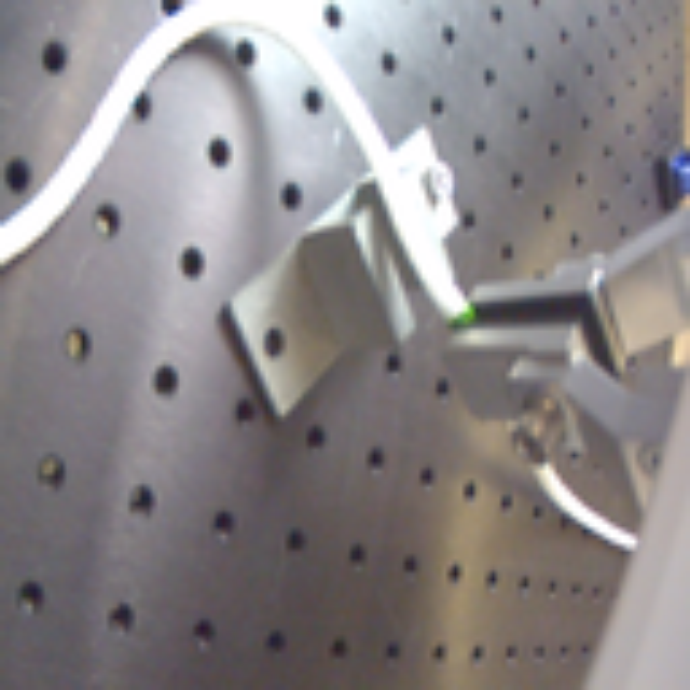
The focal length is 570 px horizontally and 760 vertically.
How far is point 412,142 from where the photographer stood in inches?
7.39

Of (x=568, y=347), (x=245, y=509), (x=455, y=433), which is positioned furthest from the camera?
(x=455, y=433)

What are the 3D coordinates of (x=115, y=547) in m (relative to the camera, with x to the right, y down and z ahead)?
(-0.061, 0.039, 0.136)

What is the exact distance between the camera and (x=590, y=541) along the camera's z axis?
0.28m

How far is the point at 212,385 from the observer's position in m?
0.15

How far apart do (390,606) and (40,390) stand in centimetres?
12.9

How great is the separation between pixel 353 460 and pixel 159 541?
6.6cm

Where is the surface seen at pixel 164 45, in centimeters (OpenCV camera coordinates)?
(-4.8, -6.0, 13.4)

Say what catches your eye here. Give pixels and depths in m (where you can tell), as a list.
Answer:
- fixture (331, 277): 0.160 m
- cable (137, 72)

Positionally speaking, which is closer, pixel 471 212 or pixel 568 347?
pixel 568 347

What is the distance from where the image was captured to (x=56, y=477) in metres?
0.14

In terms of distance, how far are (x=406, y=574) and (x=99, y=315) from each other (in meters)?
0.12

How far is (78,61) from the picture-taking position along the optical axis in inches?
4.97

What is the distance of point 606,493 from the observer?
0.28 meters

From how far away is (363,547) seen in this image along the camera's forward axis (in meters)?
0.19

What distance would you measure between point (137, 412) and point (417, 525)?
10.6cm

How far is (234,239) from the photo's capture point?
0.15 m

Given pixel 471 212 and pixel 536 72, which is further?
pixel 536 72
